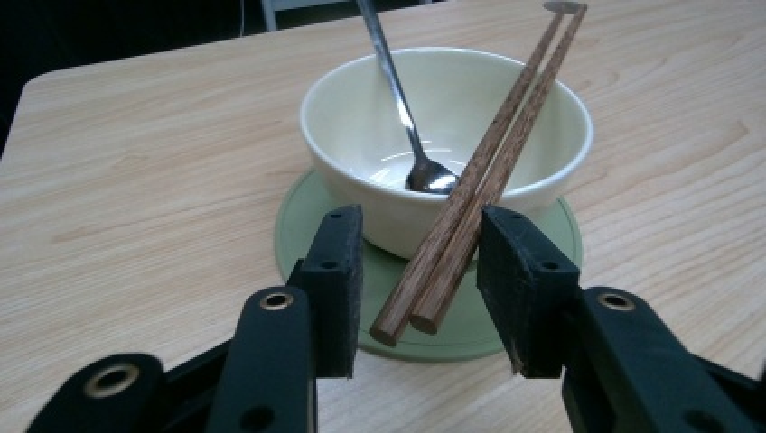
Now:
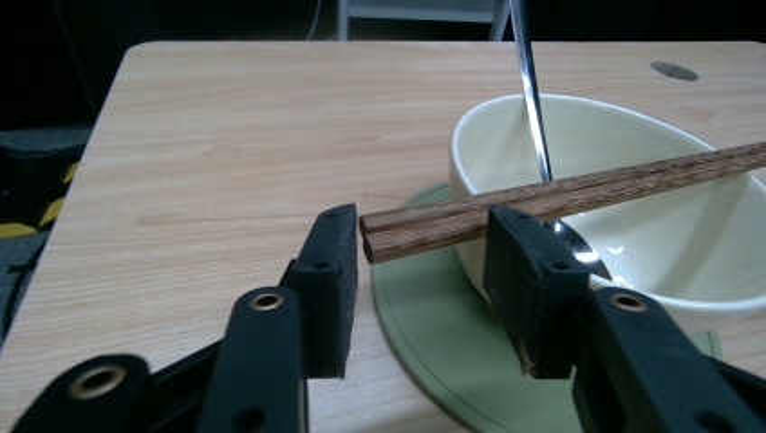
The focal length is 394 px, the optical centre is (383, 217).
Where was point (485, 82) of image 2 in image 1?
hidden
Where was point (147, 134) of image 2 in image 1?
[54, 160]
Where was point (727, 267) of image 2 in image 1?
[554, 169]
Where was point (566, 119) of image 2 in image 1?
[421, 70]
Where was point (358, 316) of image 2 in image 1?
[265, 279]
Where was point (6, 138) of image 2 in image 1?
out of view
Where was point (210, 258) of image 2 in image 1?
[126, 258]
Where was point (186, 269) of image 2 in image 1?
[104, 271]
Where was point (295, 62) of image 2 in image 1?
[197, 65]
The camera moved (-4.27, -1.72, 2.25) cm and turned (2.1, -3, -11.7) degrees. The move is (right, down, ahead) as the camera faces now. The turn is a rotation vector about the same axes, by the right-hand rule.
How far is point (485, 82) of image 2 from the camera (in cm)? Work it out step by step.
Match in image 1: hidden, so can't triangulate
Depth by eye ≈ 36.0 cm
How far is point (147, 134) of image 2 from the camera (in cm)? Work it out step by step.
Match in image 1: (54, 160)
Lens distortion: small
Without the rotation = (54, 160) rotated by (-2.1, 3, 11.7) degrees = (105, 116)
Shift in x = 105 - 147 = -42 px
Pixels from centre = 105 - 383 = -278 px
Depth = (focal length × move right - pixels from centre × move ahead) / shift = (394 × (-4.27) - (-278) × 2.25) / (-42) = (-1682.38 - (-625.5)) / (-42) = -1056.88 / (-42) = 25.2 cm
